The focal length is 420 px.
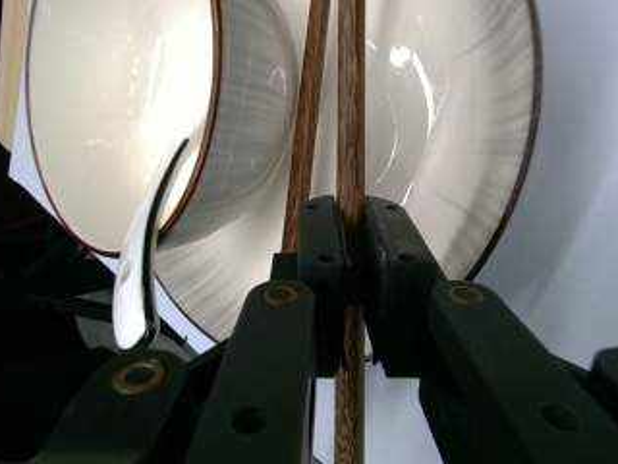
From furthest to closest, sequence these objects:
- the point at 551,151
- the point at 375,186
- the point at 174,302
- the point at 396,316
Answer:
the point at 174,302 > the point at 375,186 > the point at 551,151 > the point at 396,316

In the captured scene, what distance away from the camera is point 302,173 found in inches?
5.20

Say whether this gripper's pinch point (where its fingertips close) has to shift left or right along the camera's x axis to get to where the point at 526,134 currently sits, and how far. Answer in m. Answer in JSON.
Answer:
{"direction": "right", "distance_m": 0.041}

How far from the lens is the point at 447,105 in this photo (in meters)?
0.135

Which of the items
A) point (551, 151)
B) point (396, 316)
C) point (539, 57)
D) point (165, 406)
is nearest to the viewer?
point (165, 406)

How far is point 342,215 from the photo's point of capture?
9.9 centimetres

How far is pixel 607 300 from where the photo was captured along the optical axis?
0.119 meters

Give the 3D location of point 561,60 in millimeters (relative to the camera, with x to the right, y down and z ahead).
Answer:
(74, -51, 121)

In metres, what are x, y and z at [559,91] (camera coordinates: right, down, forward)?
(0.074, -0.042, 0.122)

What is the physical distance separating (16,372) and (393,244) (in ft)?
4.536

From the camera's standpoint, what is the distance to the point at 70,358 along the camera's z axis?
123.4 cm

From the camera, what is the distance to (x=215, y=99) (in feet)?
0.337

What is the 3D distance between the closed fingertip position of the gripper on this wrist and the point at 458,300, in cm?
4.4

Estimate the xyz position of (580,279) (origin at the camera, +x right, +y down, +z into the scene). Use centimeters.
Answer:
(8.2, 1.4, 12.3)

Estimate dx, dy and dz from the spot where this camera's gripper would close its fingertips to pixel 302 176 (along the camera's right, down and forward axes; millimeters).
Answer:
(-15, -19, 21)

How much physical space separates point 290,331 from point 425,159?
98mm

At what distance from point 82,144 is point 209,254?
0.070 metres

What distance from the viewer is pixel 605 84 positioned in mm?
115

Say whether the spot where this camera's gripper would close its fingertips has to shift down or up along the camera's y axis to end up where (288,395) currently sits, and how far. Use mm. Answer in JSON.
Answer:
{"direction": "down", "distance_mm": 18}

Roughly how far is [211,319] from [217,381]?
0.134 metres

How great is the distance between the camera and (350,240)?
0.318 ft

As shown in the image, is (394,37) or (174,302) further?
(174,302)

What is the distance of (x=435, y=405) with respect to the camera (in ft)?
0.240

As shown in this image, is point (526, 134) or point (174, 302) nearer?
point (526, 134)

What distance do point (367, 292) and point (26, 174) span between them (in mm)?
340

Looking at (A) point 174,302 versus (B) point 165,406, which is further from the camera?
(A) point 174,302

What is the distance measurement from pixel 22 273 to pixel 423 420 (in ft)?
4.327
